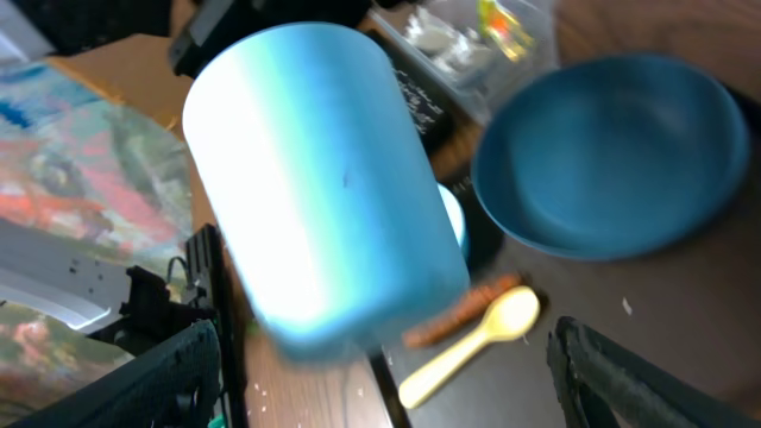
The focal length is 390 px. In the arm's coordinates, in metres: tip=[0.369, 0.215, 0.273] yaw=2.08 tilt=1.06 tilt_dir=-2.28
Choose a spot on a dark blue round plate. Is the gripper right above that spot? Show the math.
Dark blue round plate: pixel (607, 155)
Going straight down, the gripper lands at: (565, 411)
Error right in the picture ~ 0.085 m
Error up in the picture ~ 0.215 m
Picture right, in the arm's axes = (cos(yaw), sin(yaw)) = (cos(2.08), sin(2.08)) = (-0.487, 0.873)
Picture up, in the arm's axes = (-sin(yaw), cos(yaw)) = (-0.873, -0.487)
Move = error right * picture right + error up * picture up = 0.085 * (-0.487, 0.873) + 0.215 * (-0.873, -0.487) = (-0.229, -0.030) m
Goal = tip + move = (0.369, 0.215) + (-0.229, -0.030) = (0.140, 0.185) m
Distance to move = sqrt((-0.229)**2 + (-0.030)**2) = 0.231 m
Lined up (within 0.02 m)? 0.231 >= 0.02, so no
